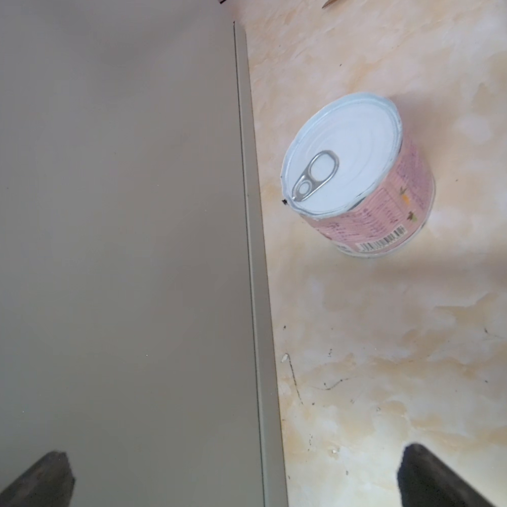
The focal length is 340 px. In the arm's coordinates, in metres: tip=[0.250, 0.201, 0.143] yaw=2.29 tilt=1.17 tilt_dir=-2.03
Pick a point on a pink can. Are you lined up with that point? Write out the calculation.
Pink can: at (356, 177)
Where the gripper would land if lowered straight down: (399, 475)
Offset right in the picture: about 0.034 m, after correcting for the viewing angle (in raw pixels, the point is left of the landing spot)
Offset up in the picture: about 0.130 m
Picture right, in the arm's axes = (cos(yaw), sin(yaw)) = (cos(2.29), sin(2.29)) = (-0.659, 0.752)
Picture up, in the arm's axes = (-sin(yaw), cos(yaw)) = (-0.752, -0.659)
Move = offset right * picture right + offset up * picture up = 0.034 * (-0.659, 0.752) + 0.130 * (-0.752, -0.659) = (-0.120, -0.060) m
Goal = tip + move = (0.250, 0.201) + (-0.120, -0.060) = (0.130, 0.141) m
Length of the move = sqrt((-0.120)^2 + (-0.060)^2) = 0.134 m
Lined up (within 0.02 m)? 0.134 >= 0.02, so no
